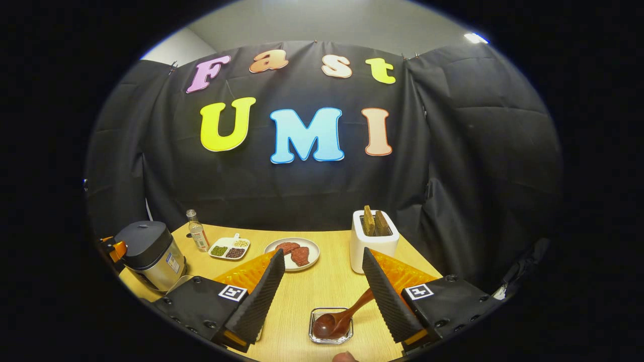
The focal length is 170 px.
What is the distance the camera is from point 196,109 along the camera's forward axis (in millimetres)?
638

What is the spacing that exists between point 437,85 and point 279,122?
103.8cm

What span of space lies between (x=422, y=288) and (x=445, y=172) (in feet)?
3.07

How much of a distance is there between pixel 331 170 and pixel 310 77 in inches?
25.64

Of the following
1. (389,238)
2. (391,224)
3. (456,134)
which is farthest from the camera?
(456,134)

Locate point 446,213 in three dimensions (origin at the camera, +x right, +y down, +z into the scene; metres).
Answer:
(0.670, 0.184, 0.697)

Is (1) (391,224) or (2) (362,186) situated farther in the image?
(2) (362,186)

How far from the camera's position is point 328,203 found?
87.2 centimetres

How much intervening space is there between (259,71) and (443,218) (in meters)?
1.44

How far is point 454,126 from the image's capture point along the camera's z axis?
633 millimetres

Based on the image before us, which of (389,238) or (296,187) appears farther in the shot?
(296,187)

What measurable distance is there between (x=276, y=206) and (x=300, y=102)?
653 millimetres

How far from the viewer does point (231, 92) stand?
26.60 inches

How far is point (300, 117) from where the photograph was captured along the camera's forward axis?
2.577ft

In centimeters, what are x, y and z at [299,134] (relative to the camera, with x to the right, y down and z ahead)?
(-12.5, -29.0, 79.3)

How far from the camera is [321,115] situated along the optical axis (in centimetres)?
80.1

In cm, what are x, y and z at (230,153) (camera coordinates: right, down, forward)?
(-48.6, -18.2, 73.5)

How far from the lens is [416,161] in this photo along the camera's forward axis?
87.3cm

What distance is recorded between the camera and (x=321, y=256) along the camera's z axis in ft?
1.77

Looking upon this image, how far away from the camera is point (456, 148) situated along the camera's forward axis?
649mm

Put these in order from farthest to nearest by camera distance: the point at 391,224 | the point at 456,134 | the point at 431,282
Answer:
the point at 456,134 > the point at 391,224 > the point at 431,282

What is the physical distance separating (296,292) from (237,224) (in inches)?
23.89

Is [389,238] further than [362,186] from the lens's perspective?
No
